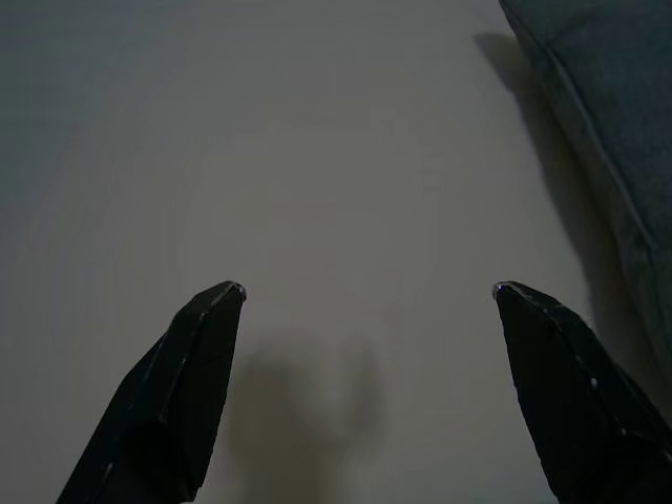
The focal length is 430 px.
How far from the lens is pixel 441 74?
445 mm

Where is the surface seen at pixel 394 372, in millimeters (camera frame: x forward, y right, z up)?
(284, 37, -82)

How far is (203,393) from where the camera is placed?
0.271 feet

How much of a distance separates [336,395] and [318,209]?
153 mm

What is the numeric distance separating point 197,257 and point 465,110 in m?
0.283

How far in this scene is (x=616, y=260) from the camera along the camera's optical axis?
12.41 inches

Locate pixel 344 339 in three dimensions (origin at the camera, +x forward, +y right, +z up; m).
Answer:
(0.298, 0.004, -0.063)

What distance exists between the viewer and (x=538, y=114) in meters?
0.400

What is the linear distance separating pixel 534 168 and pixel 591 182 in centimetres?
4.7

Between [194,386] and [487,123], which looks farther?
[487,123]

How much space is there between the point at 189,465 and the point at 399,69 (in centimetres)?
45.1

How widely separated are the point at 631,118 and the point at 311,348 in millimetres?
267

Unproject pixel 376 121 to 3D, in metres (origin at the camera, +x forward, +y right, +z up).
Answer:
(0.413, 0.036, 0.123)

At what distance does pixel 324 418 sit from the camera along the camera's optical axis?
27.4 centimetres

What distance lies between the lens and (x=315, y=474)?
0.259 metres

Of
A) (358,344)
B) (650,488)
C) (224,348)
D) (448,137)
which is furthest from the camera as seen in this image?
(448,137)

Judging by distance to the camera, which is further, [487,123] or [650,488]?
[487,123]

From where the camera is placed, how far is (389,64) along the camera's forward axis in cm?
46.0

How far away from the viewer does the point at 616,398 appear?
0.223 ft

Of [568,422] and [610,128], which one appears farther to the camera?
[610,128]

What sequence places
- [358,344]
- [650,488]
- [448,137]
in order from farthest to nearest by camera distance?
[448,137], [358,344], [650,488]

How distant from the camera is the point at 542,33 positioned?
1.215 feet

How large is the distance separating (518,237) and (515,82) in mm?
190
